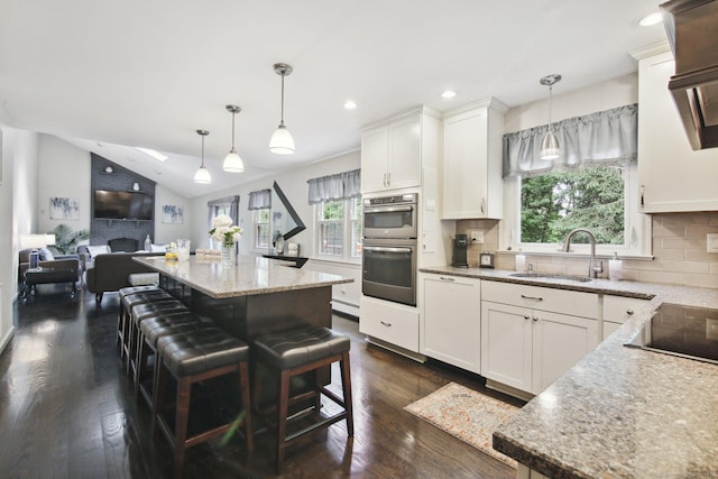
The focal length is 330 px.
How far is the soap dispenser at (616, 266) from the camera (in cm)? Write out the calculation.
Edge pixels: (615, 251), (615, 281)
Actual size ≈ 20.7 cm
Size in the image = 281 - 251 = 30 px
Distance = focal length * actual size / size in the image = 330 * 20.7 / 30 = 227.7 cm
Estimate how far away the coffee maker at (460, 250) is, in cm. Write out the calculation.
Edge pixels: (460, 234), (459, 267)
Actual size ≈ 32.3 cm
Size in the image = sqrt((460 - 459)^2 + (267 - 234)^2) = 33 px
Distance = focal length * actual size / size in the image = 330 * 32.3 / 33 = 323.0 cm
